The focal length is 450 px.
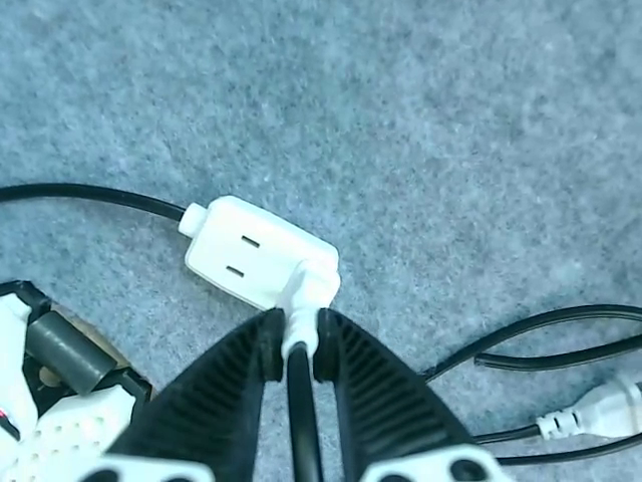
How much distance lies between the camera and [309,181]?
0.16m

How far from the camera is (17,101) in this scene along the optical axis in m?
0.16

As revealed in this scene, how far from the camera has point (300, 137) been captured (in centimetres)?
16.1

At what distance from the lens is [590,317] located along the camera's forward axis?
170 mm

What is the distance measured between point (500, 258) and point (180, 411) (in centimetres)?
12.4

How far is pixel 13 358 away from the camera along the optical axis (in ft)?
0.53

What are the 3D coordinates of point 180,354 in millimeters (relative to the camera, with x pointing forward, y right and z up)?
(183, -62, -46)

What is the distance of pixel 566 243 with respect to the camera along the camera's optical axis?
165 mm

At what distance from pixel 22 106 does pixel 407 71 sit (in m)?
0.14

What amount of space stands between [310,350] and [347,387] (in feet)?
0.07

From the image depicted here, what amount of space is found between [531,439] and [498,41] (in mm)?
153

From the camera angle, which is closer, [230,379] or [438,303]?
[230,379]

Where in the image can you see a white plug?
(305, 282)

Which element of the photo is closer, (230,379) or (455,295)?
(230,379)

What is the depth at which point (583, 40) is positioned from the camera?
5.86 inches

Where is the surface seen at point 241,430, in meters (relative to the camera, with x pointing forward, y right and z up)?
(0.087, -0.018, -0.036)

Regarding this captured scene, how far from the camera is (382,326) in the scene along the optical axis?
176mm

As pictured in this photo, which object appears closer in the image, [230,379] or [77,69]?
[230,379]
